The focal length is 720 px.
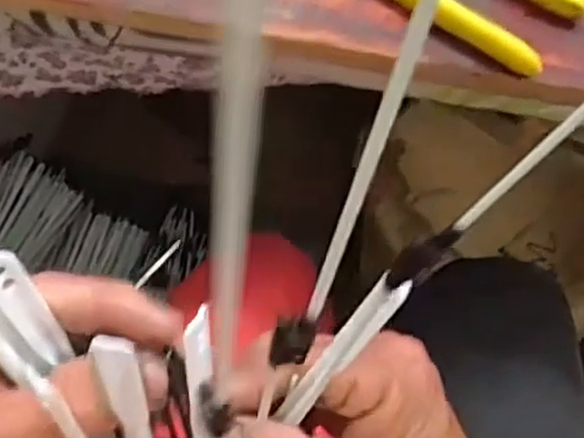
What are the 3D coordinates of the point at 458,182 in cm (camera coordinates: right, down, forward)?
(20.0, -4.5, 87.4)

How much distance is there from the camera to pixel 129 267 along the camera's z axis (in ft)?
3.328

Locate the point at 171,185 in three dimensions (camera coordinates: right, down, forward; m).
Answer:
(-0.200, -0.056, 1.176)

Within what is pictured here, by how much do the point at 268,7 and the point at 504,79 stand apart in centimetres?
12.6

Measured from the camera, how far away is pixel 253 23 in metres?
0.372

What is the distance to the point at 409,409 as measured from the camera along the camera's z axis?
25.2 centimetres

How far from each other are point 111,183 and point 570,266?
70.2 centimetres

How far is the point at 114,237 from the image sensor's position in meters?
1.014

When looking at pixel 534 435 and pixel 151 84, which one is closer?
pixel 534 435

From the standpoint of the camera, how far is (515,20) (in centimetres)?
37.5

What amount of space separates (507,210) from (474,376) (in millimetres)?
442

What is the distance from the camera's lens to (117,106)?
1.128 m

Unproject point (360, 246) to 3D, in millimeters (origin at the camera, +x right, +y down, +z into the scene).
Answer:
(99, 40, 1055)

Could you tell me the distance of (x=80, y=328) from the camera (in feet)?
0.755

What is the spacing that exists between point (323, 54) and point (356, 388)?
0.595 feet

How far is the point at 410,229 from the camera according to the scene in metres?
0.931

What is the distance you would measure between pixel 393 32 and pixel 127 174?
2.831ft

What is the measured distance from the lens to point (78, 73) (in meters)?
0.590

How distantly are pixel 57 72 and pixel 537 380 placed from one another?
44.0 cm
